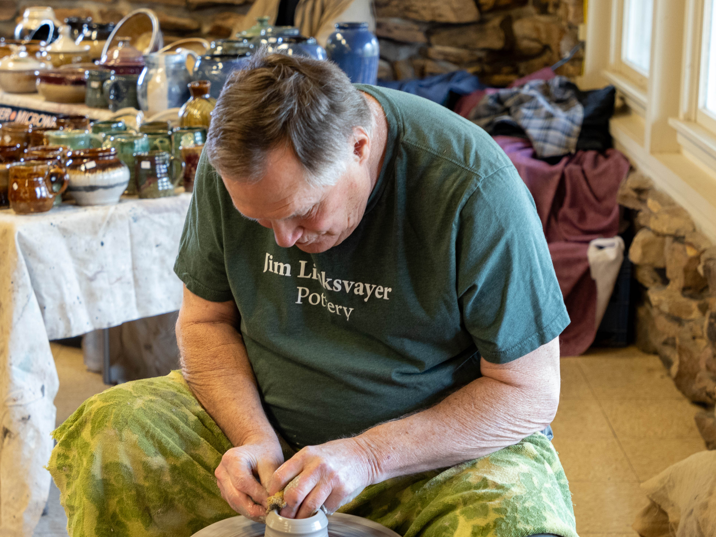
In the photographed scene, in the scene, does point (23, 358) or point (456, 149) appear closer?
point (456, 149)

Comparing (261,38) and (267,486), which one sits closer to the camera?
(267,486)

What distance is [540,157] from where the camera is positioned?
405 cm

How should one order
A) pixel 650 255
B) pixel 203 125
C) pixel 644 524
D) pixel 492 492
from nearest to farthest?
pixel 492 492, pixel 644 524, pixel 203 125, pixel 650 255

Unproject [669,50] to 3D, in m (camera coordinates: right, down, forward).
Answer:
(1.02, -0.72, 3.47)

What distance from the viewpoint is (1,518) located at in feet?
7.66

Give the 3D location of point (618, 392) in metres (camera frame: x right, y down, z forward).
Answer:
(0.84, 0.40, 3.35)

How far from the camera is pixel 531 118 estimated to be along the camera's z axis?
13.3 ft

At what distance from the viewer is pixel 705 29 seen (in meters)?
3.27

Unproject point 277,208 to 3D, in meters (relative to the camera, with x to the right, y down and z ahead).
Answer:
(-0.11, -0.08, 1.43)

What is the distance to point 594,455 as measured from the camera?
2.88 meters

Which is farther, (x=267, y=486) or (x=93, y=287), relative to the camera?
(x=93, y=287)

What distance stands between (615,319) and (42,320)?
221cm

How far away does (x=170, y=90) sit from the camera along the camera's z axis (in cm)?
313

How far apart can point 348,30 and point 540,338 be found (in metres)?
2.07

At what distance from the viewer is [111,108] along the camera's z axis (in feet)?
10.8

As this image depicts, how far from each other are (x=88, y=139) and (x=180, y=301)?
19.1 inches

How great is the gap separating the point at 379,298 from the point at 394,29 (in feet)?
13.3

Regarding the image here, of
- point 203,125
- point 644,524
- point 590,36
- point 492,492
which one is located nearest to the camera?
point 492,492

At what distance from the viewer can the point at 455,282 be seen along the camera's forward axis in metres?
1.54

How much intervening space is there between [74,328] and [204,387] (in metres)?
0.87

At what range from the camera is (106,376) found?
10.3 feet

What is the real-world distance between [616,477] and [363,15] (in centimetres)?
279
